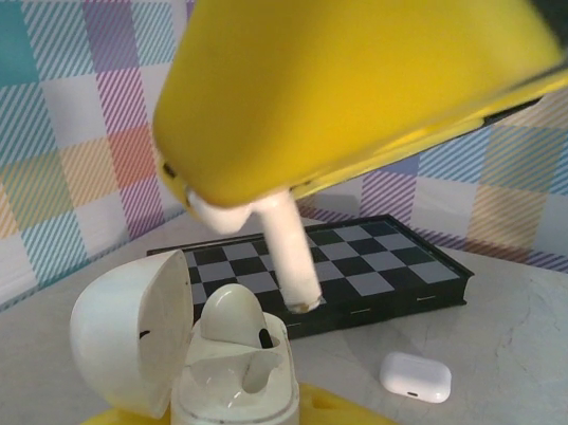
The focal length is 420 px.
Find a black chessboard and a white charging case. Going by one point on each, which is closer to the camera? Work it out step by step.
Black chessboard: at (381, 274), depth ≈ 47.6 cm
White charging case: at (408, 375), depth ≈ 36.7 cm
Compare the depths: 36.7 < 47.6
Closer to the camera: white charging case
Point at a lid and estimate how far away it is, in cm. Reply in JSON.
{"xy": [131, 317], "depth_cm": 5.7}
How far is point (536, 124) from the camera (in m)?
0.550
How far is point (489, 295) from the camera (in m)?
0.497
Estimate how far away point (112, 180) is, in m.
0.659
